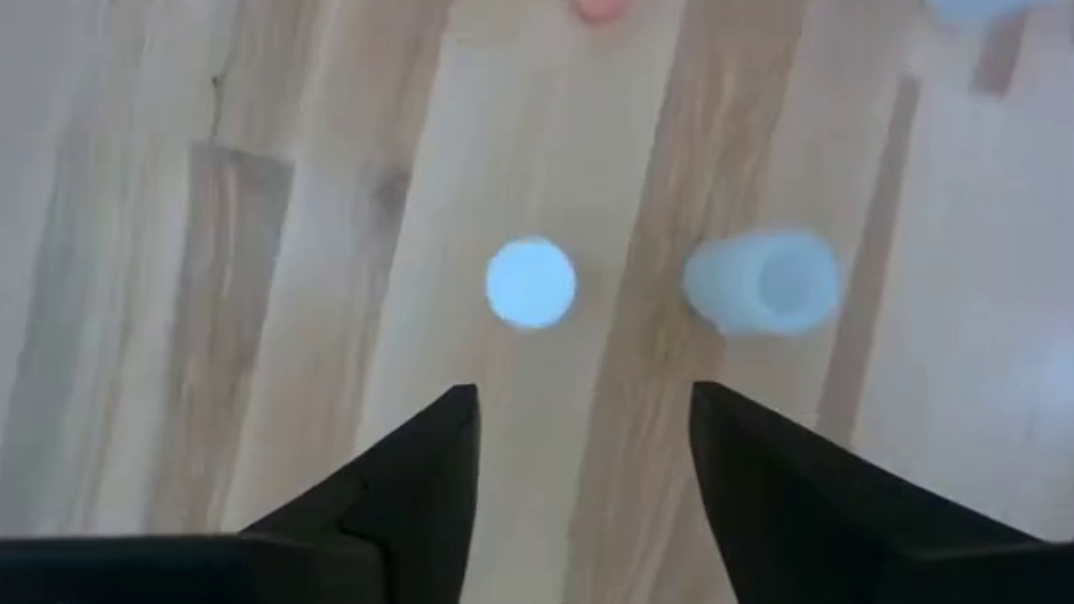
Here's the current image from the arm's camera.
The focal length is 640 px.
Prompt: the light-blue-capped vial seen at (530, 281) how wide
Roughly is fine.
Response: 3 centimeters

